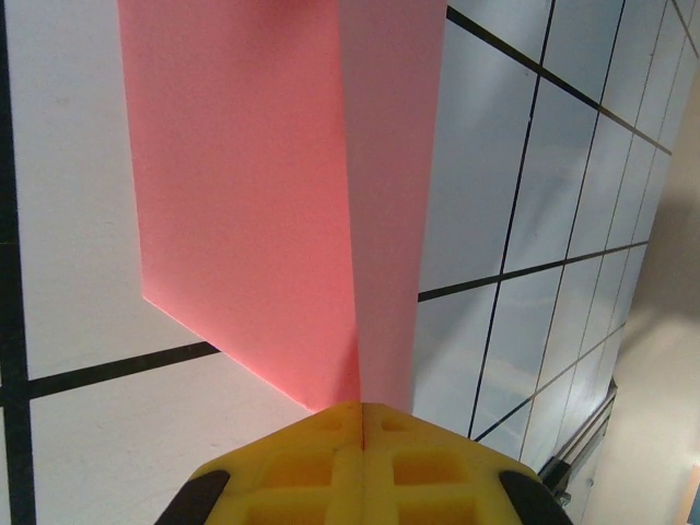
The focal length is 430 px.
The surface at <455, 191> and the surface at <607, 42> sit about 17 cm from each other.
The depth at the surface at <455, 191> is 17 cm.
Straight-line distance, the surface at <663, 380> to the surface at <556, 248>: 44 cm.
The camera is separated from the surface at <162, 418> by 10 cm.
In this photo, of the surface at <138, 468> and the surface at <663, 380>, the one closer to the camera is the surface at <138, 468>.
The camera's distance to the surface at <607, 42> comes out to 25 cm.
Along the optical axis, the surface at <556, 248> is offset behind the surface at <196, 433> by 16 cm.
